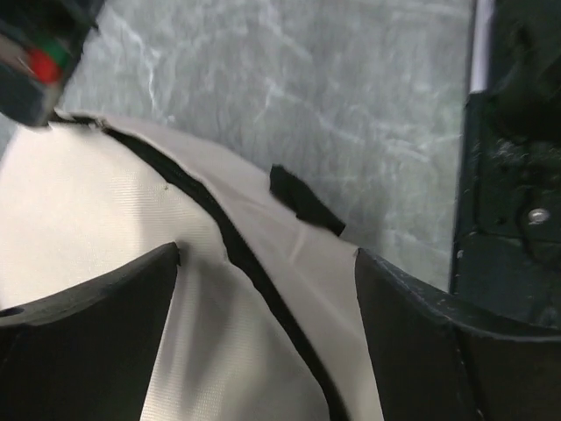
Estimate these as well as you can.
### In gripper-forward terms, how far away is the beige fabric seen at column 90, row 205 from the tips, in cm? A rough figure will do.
3 centimeters

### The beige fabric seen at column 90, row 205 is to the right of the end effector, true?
no

